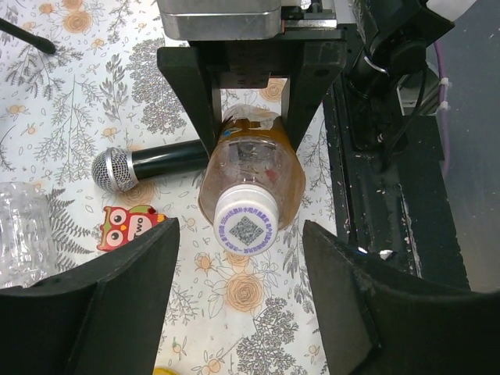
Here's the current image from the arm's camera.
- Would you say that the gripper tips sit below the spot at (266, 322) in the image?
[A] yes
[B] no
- B
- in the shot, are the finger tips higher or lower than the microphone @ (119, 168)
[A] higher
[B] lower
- B
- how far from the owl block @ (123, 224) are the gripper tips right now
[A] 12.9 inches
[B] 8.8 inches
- B
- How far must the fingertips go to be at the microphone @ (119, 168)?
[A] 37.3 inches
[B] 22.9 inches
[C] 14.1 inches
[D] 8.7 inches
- D
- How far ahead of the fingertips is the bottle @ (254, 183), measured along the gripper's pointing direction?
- 0.8 inches.
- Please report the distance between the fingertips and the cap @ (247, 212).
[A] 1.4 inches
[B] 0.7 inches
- B
